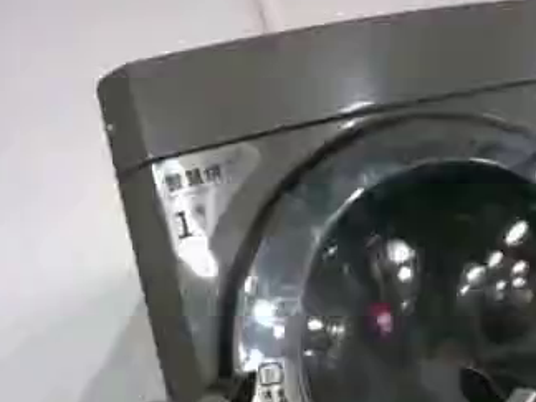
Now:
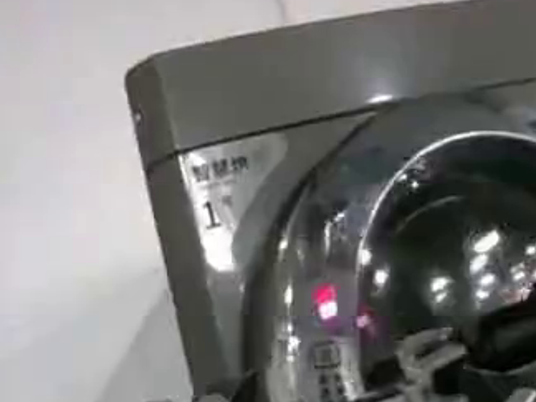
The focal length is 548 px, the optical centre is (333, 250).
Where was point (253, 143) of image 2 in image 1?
[227, 152]
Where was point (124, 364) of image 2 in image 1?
[106, 370]
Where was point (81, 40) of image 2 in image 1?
[60, 45]
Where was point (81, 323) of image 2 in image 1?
[62, 329]
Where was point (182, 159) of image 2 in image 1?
[155, 168]
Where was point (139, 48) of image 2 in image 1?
[118, 53]
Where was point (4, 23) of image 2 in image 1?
out of view
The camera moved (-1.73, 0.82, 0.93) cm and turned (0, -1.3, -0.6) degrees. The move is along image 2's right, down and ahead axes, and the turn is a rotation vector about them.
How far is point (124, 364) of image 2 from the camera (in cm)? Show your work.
In image 1: (106, 370)
Lens distortion: small
Without the rotation = (106, 370) rotated by (0, 1.3, 0.6) degrees = (119, 367)
Shift in x = 119 - 124 = -5 px, too small to triangulate
Depth by eye ≈ 121.7 cm
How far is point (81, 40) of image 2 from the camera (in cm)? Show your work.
In image 1: (60, 45)
Lens distortion: small
Without the rotation = (60, 45) rotated by (0, 1.3, 0.6) degrees = (77, 44)
Shift in x = 77 - 81 = -4 px, too small to triangulate
Depth by eye ≈ 146.3 cm
